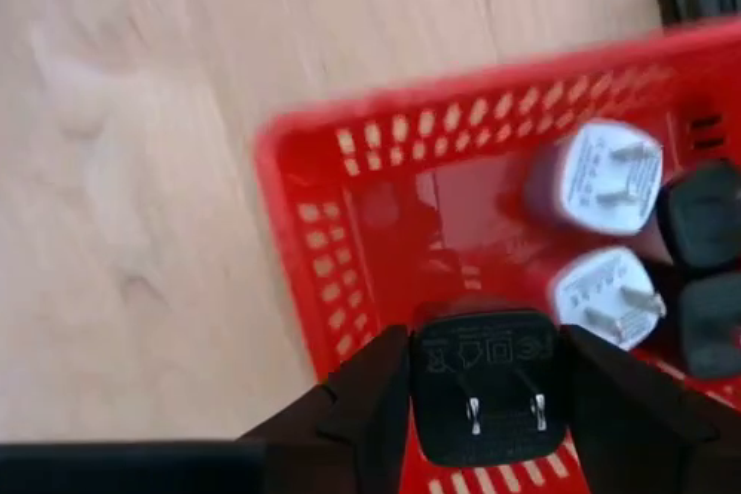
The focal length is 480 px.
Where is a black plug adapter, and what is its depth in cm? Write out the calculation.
Location: (489, 365)
Opposite edges: (485, 314), (495, 463)
Size in pixels = √((495 − 485)² + (463 − 314)²) = 149 px
Physical size ≈ 2.9 cm
Depth = focal length × physical size / size in pixels = 480 × 2.9 / 149 = 9.3 cm
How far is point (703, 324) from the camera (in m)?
0.136
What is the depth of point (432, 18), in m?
0.158
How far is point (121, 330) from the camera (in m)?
0.151
